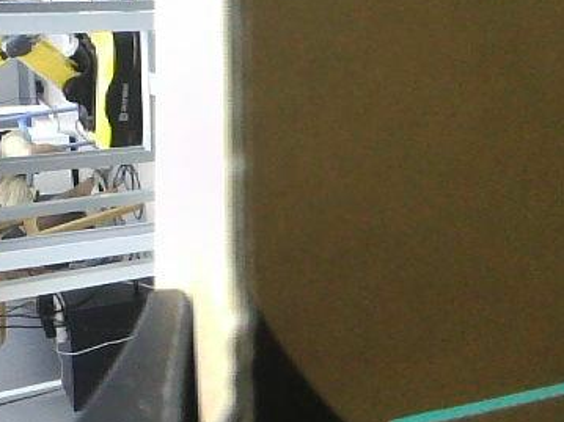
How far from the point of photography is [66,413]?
231.9cm

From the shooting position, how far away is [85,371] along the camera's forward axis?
2.066m

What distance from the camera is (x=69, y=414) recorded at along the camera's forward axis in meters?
2.324

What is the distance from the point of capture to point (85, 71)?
324.4 centimetres

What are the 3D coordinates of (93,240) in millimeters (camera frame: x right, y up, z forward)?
(-433, -70, 1765)

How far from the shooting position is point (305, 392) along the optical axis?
0.089m

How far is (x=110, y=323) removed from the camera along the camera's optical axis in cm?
211.8

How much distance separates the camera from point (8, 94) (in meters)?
3.793

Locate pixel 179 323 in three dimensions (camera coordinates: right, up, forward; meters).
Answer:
(-0.014, -0.015, 0.103)

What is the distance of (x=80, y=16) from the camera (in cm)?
162.4

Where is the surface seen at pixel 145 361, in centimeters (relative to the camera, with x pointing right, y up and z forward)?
(-1.6, -1.8, 9.4)

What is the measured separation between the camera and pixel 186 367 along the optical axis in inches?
3.73
